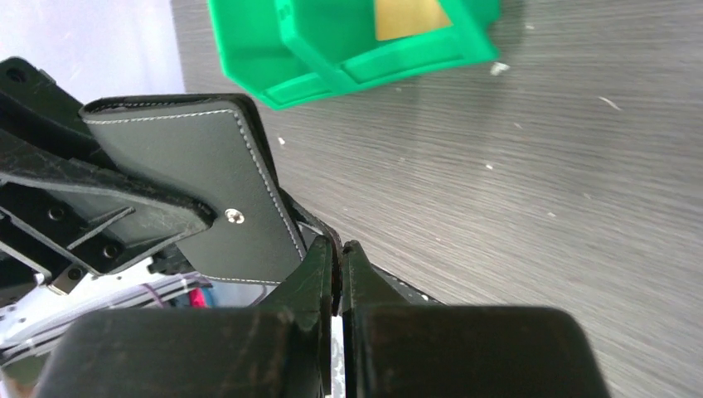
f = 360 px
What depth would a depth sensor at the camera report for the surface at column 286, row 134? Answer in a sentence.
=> Seen from the camera, the surface at column 286, row 134 lies at a depth of 42.9 cm.
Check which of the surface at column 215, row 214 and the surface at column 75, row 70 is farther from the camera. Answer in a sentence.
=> For the surface at column 215, row 214 versus the surface at column 75, row 70, the deeper object is the surface at column 75, row 70.
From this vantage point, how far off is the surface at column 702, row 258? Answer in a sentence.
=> The surface at column 702, row 258 appears at a camera distance of 17.3 cm.
